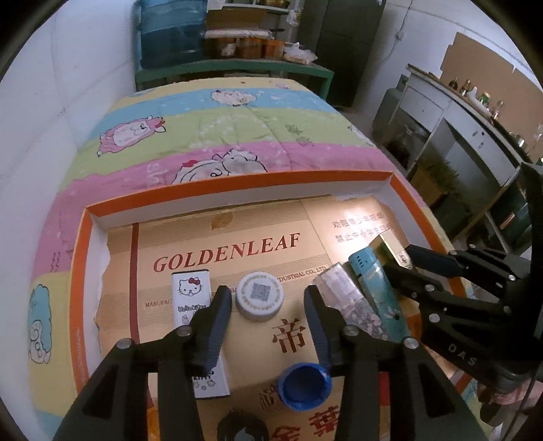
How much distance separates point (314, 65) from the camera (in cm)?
68.5

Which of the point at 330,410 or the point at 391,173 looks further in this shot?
the point at 391,173

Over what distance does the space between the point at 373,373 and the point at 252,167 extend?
197mm

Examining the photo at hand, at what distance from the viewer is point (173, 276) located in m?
0.112

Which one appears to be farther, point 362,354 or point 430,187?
point 430,187

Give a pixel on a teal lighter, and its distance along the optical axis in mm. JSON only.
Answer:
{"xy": [377, 288], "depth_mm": 133}

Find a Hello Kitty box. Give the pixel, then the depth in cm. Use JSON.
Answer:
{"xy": [190, 299], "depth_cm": 10.9}

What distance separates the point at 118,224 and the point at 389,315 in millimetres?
220

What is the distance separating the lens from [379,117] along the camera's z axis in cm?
125.5

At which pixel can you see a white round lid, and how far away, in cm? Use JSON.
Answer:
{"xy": [260, 300], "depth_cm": 11.8}

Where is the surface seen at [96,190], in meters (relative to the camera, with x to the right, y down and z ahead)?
(-0.188, -0.051, 0.165)

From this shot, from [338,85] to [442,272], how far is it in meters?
2.083

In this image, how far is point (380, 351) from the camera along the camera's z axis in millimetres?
63

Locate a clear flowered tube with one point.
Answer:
[346, 299]

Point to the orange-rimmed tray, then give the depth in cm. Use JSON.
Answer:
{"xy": [272, 185], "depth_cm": 16.6}

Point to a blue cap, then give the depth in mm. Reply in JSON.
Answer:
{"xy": [304, 380], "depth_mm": 98}

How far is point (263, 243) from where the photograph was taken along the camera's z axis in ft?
0.510

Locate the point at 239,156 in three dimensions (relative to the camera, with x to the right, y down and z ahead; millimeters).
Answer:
(-32, -88, 213)

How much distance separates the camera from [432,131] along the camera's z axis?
783 mm

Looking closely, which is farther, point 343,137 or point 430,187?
point 430,187

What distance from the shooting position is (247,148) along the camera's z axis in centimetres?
22.6

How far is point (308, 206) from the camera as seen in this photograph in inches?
7.20

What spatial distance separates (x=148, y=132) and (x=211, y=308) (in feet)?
0.882
